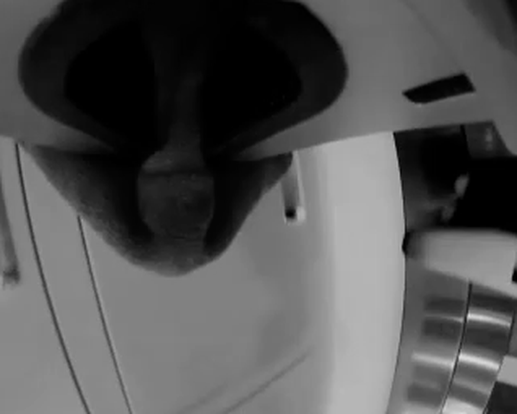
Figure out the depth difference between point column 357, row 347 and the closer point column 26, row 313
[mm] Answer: ~246mm
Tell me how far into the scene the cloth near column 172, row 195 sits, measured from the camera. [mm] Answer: ~93mm
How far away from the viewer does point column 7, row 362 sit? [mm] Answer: ~73mm
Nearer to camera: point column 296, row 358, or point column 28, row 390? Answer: Point column 28, row 390
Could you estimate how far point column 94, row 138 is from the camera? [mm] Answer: ~70mm
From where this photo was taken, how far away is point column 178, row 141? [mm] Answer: ~95mm
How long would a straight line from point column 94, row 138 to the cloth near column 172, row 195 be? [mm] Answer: ~35mm
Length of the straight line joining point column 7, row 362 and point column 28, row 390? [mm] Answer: ~24mm
